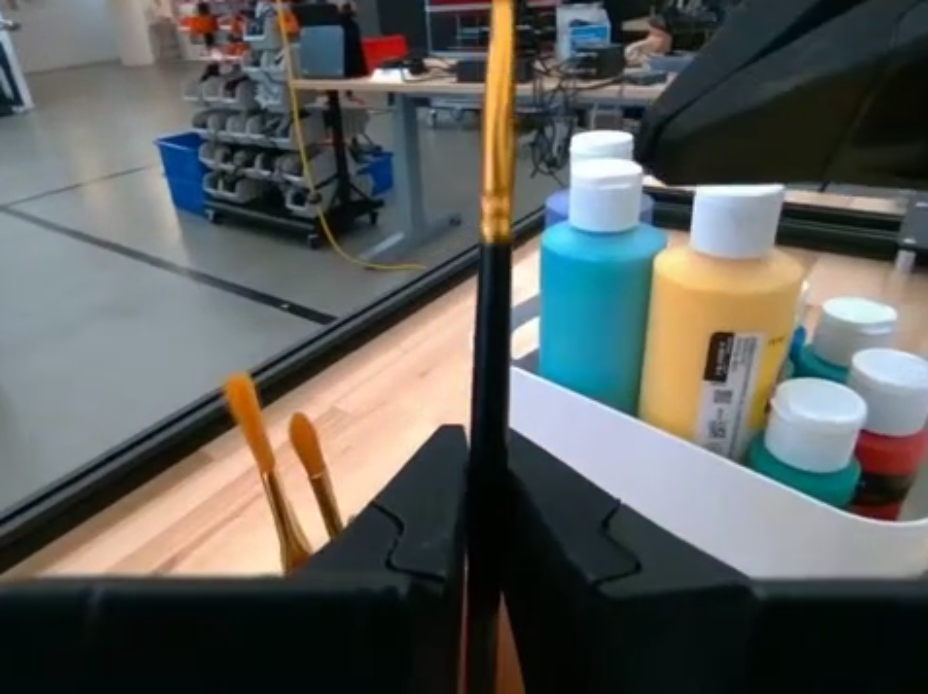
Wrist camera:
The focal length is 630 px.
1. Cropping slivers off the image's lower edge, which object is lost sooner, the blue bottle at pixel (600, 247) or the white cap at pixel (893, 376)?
the white cap
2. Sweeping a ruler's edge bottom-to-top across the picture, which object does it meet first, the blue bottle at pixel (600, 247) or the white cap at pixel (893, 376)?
the white cap
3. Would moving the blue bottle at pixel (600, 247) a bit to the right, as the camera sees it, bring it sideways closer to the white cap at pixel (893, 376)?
yes
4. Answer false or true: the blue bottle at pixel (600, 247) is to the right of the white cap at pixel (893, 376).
false
